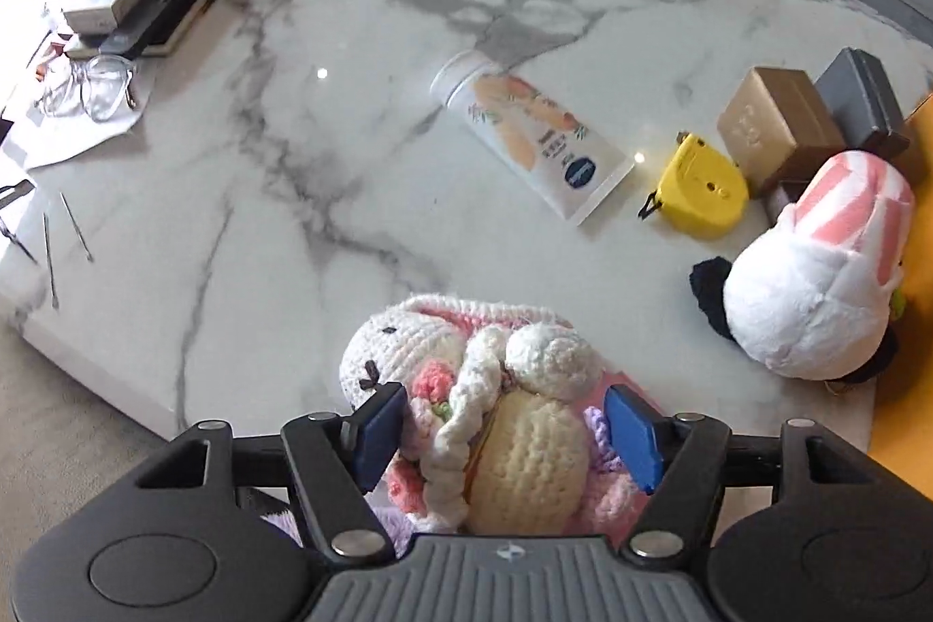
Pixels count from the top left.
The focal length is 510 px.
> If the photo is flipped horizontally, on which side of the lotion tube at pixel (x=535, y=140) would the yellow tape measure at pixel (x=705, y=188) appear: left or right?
left
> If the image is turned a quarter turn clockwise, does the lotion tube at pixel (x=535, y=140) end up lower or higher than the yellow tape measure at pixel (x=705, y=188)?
higher
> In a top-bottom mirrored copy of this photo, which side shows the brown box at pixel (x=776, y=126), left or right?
right
